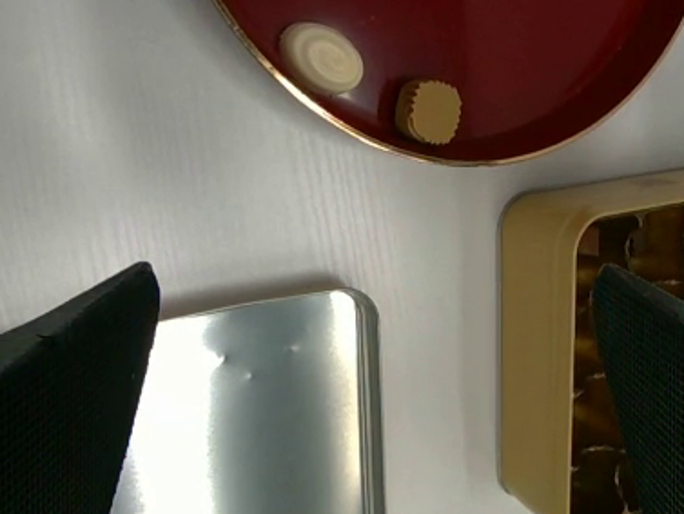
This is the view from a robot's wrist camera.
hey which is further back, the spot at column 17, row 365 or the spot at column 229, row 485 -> spot at column 229, row 485
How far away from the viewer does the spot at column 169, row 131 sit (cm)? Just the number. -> 29.1
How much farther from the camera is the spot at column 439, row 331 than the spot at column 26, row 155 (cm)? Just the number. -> 10.2
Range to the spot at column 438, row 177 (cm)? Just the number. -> 35.0
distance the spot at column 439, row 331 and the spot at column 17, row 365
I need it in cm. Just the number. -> 29.2
